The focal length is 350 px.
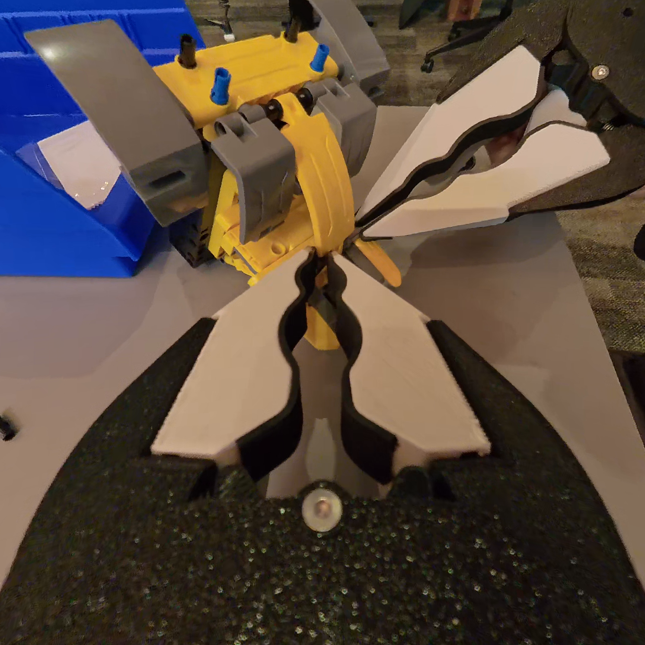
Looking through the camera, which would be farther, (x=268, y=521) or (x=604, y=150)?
(x=604, y=150)

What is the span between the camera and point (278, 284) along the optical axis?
0.109 meters

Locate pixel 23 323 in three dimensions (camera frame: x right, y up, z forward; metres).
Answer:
(-0.176, 0.001, 0.207)

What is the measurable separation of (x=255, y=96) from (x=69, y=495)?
0.121 meters

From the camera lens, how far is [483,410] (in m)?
0.074

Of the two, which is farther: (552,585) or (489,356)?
(489,356)

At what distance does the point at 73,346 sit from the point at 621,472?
27.9 cm

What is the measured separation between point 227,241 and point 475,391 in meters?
0.116

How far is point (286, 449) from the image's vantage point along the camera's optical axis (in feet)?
0.252

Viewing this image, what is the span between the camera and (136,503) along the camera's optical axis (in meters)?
0.060

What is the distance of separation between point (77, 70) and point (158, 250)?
154 mm

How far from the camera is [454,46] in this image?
1591 millimetres

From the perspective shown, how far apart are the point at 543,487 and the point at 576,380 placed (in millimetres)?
148

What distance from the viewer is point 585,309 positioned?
197mm

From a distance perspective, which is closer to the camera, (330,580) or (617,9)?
(330,580)

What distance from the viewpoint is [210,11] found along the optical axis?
6.984 feet

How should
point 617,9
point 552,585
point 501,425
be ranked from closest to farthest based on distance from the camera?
point 552,585, point 501,425, point 617,9

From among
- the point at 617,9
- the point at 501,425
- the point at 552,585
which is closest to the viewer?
the point at 552,585

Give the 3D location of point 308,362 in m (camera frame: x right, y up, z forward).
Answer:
(-0.007, -0.020, 0.190)

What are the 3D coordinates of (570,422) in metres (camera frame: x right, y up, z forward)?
(0.118, -0.046, 0.170)

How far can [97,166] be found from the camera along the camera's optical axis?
0.853 feet

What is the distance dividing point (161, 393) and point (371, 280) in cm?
6.8

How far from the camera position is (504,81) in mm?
140
